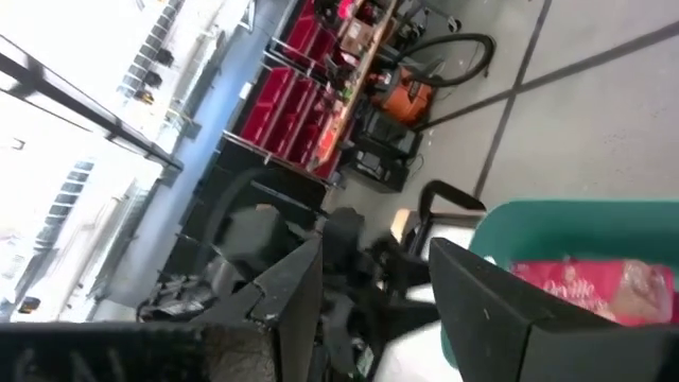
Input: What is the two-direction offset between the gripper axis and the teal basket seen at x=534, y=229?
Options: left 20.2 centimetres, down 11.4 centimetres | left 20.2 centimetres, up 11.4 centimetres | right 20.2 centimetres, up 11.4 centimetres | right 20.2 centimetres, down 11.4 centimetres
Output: right 20.2 centimetres, down 11.4 centimetres
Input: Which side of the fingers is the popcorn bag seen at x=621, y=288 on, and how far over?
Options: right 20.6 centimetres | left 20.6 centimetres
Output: right 20.6 centimetres
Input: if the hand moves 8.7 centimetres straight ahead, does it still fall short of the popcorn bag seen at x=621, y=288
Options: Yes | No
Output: Yes
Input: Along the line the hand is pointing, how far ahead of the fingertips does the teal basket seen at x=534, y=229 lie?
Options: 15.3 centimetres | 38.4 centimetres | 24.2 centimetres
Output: 24.2 centimetres
